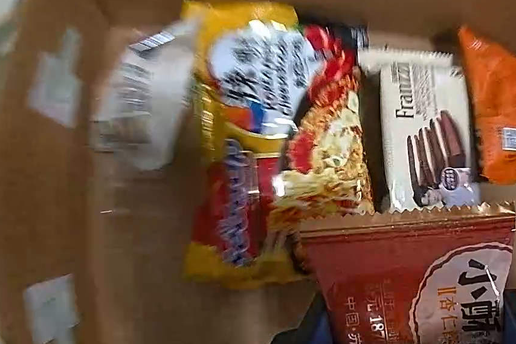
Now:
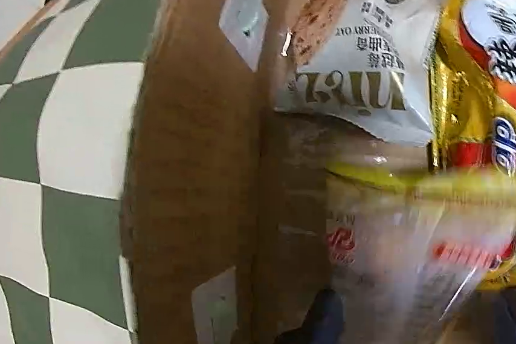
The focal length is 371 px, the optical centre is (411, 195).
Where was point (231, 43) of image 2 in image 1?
[44, 114]
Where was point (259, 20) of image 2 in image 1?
[71, 86]
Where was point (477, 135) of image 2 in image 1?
[219, 153]
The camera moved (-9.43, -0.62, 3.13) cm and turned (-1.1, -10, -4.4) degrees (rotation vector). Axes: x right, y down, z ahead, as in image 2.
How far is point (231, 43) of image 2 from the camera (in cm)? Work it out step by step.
In image 1: (44, 114)
Lens distortion: too large to triangulate
Depth by eye ≈ 10.6 cm
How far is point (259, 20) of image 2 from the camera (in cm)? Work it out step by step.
In image 1: (71, 86)
Lens distortion: too large to triangulate
Depth by eye ≈ 12.5 cm
